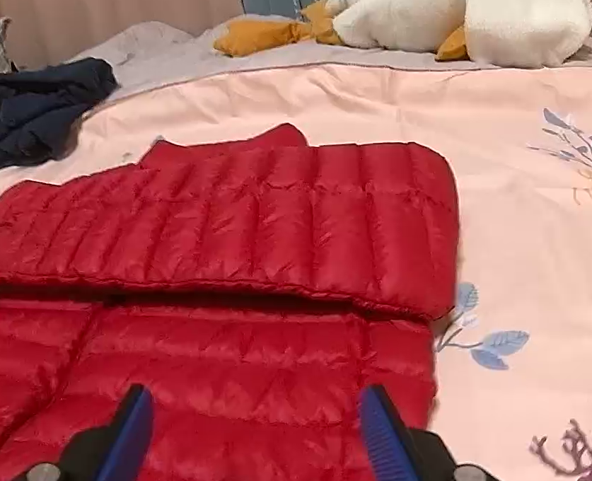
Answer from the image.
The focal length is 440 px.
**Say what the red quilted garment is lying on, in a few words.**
On a pale peach bed sheet

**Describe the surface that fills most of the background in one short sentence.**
It is a pale pink or peach fabric, like a bed sheet, printed with leafy branches.

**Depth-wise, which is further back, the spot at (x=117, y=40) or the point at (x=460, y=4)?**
the spot at (x=117, y=40)

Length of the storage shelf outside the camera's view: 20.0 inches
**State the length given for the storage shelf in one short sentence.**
The storage shelf is 20.0 inches long.

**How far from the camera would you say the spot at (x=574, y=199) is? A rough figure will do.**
~34 cm

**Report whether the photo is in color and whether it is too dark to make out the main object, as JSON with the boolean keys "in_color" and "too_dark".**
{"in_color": true, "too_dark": false}

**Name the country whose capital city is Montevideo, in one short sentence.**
Montevideo is the capital of Uruguay.

